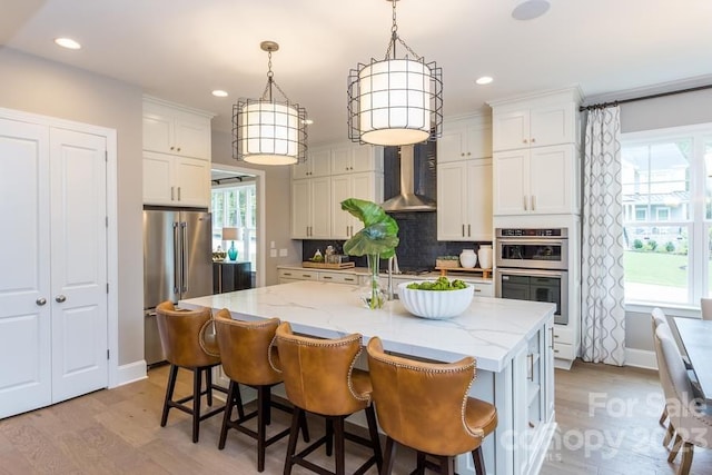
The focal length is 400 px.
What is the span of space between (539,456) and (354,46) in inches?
117

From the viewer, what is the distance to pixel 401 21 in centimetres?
256

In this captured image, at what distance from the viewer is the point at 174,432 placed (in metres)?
2.71

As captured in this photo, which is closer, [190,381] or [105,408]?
[105,408]

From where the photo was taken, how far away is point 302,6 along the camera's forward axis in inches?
94.0

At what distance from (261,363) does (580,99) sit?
394 centimetres

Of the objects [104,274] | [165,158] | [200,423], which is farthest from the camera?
[165,158]

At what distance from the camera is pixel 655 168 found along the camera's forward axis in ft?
12.9

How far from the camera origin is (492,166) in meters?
4.39

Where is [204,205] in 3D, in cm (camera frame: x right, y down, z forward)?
(-174, -37, 454)

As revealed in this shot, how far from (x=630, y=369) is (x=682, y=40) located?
2.90 meters

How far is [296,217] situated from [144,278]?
2.63 metres

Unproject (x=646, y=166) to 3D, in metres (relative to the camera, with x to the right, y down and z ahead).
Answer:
(2.94, -0.72, 3.99)

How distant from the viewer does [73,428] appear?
277 centimetres

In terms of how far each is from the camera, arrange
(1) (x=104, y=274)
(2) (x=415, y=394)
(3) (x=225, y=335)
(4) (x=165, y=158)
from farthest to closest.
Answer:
(4) (x=165, y=158) → (1) (x=104, y=274) → (3) (x=225, y=335) → (2) (x=415, y=394)

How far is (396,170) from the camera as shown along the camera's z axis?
5488 mm

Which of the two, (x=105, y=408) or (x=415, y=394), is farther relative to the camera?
(x=105, y=408)

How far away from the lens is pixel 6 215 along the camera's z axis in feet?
9.54

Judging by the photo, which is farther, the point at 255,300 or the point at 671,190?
the point at 671,190

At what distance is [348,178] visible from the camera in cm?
558

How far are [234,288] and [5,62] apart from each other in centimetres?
379

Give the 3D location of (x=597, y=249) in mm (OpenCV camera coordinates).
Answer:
(2431, 123, 3973)

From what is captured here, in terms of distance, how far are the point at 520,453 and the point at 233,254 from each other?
17.4ft
